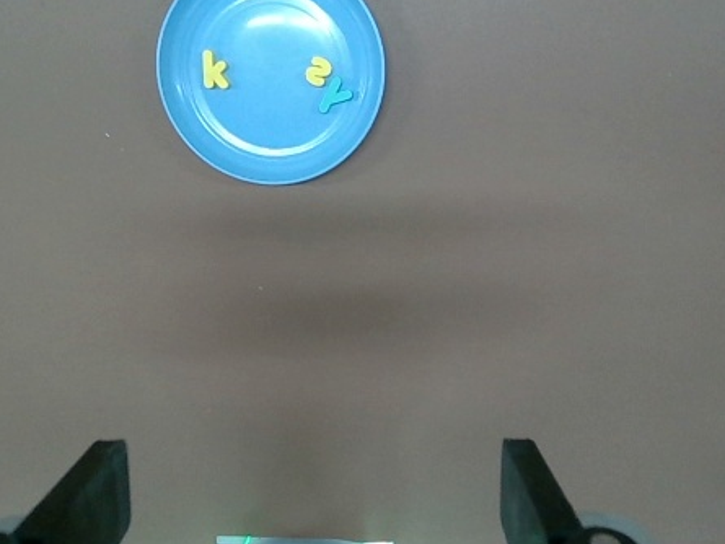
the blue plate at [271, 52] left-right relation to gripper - left
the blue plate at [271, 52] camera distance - 0.557 metres
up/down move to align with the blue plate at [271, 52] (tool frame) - up by 0.169 metres
